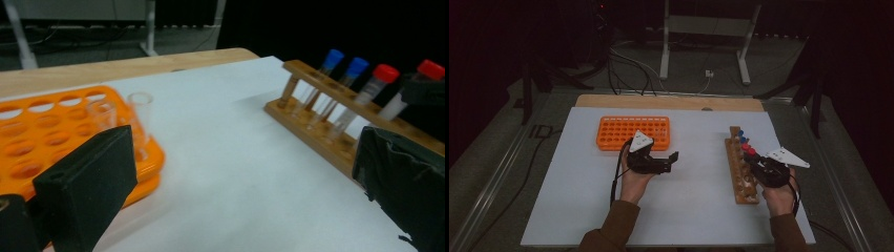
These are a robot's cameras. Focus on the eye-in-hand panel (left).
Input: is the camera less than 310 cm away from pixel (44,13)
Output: yes
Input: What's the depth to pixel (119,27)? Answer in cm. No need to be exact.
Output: 195
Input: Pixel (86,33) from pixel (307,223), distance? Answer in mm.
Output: 2101
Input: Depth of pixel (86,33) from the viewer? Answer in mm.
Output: 1775
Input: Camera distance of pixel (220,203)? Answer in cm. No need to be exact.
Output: 22
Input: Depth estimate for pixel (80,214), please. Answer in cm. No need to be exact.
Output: 6
